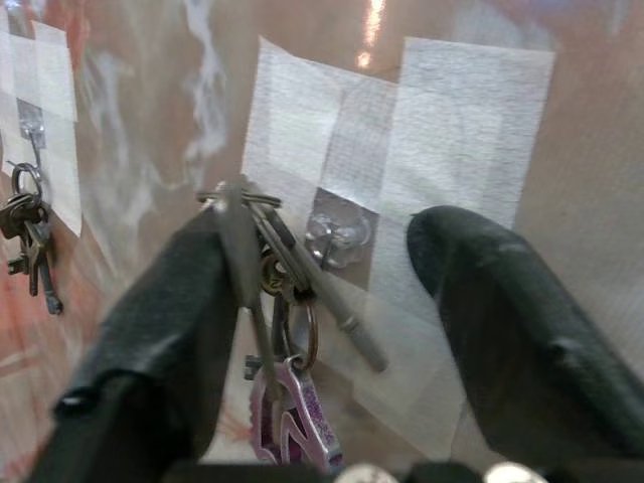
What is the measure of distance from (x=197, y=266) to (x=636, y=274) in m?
0.085

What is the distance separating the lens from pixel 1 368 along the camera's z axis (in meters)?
0.399

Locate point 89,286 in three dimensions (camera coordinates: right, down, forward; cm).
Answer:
(-13.3, 2.9, 23.2)

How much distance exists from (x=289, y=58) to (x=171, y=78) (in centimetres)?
5.8

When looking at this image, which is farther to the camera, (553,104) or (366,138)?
(366,138)

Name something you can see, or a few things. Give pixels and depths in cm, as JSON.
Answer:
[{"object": "keys", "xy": [278, 293], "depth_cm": 13.0}]

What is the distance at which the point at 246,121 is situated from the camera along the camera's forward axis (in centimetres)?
13.9

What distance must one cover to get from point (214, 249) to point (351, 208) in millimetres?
52

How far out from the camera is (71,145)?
216 millimetres

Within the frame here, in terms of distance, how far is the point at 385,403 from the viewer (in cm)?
11.9

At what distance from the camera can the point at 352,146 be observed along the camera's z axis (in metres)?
0.116

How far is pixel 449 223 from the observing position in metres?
0.094

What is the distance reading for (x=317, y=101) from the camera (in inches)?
4.74

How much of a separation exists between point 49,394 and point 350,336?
0.311 meters

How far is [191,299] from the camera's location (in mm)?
64

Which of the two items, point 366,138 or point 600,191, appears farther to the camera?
point 366,138

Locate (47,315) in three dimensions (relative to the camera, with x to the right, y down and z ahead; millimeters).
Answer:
(-193, 57, 284)

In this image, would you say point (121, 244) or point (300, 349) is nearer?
point (300, 349)
